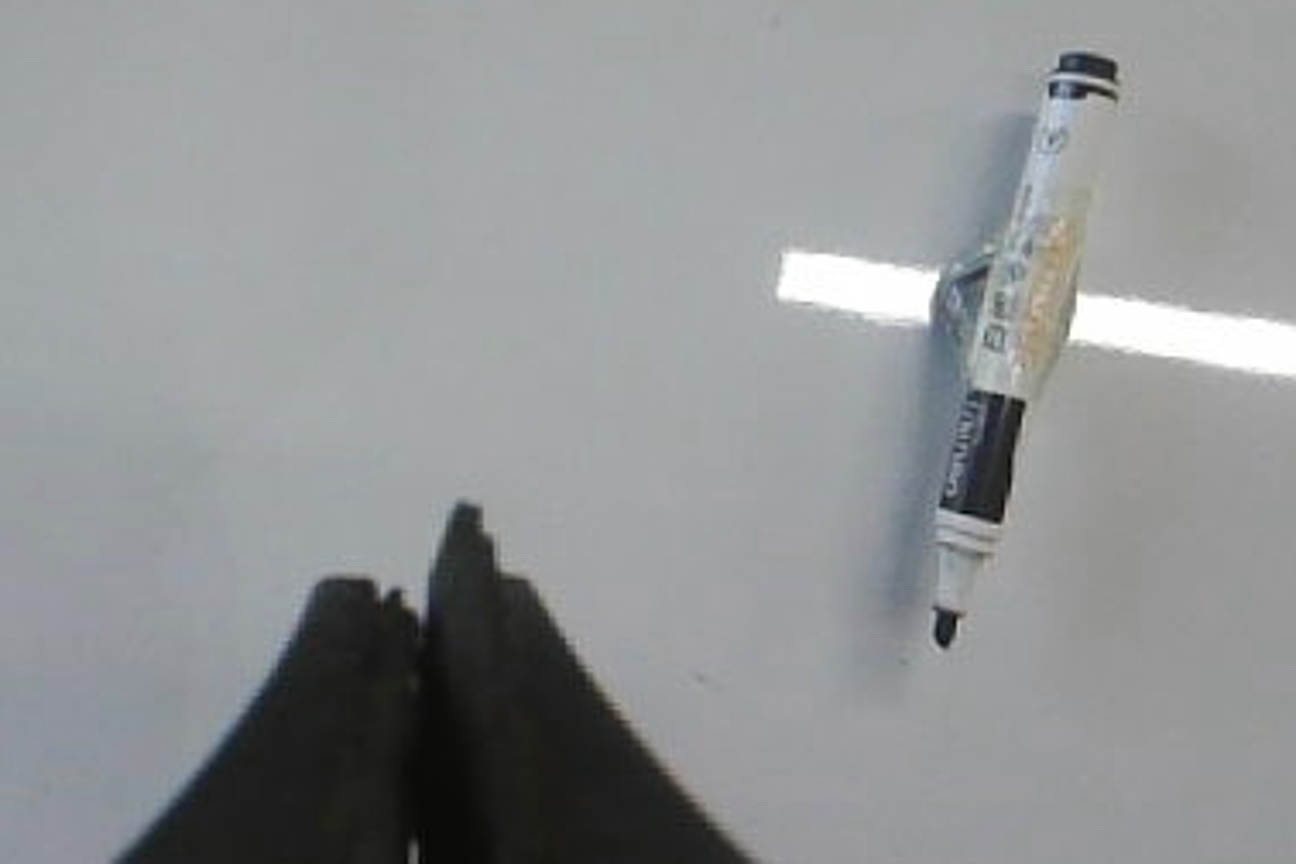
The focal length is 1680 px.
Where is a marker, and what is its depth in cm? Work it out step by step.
Position in the image: (1020, 324)
Endpoints: (933, 604), (1103, 61)
Apparent size = sqrt((1103 - 933)**2 + (604 - 61)**2) = 569 px
Actual size ~ 12.6 cm
Distance from the camera = focal length * actual size / apparent size = 1680 * 12.6 / 569 = 37.2 cm
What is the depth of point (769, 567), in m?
0.399
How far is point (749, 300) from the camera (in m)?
0.402
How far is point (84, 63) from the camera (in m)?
0.420
